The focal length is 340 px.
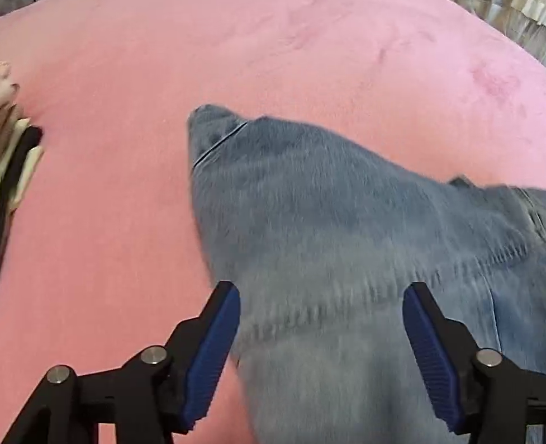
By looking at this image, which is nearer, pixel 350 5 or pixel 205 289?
pixel 205 289

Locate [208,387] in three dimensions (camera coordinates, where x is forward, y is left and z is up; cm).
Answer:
(8.2, 1.8, -4.3)

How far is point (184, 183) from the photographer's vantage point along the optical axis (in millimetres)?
313

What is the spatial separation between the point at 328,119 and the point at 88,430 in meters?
0.35

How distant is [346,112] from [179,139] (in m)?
0.19

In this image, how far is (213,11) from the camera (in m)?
0.57

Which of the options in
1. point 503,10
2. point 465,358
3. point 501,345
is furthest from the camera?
point 503,10

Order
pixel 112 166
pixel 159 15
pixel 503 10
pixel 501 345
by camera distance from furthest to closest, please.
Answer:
pixel 503 10 > pixel 159 15 > pixel 112 166 > pixel 501 345

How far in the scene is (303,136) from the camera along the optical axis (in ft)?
0.84

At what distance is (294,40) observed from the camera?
18.80 inches

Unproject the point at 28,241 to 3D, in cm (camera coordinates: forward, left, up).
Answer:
(28.2, 24.7, -2.3)

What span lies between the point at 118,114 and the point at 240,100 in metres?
0.15

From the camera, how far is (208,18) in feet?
1.80

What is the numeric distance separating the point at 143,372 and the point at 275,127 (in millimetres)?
220

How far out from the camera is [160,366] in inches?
2.99

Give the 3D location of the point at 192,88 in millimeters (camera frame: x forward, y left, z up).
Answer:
(408, 106, 168)

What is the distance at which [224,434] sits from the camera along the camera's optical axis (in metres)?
0.19

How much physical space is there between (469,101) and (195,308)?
0.41 metres

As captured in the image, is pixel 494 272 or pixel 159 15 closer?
pixel 494 272

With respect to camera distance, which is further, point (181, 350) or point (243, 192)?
point (243, 192)

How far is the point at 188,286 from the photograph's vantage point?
0.832 ft

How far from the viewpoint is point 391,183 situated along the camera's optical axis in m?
0.24
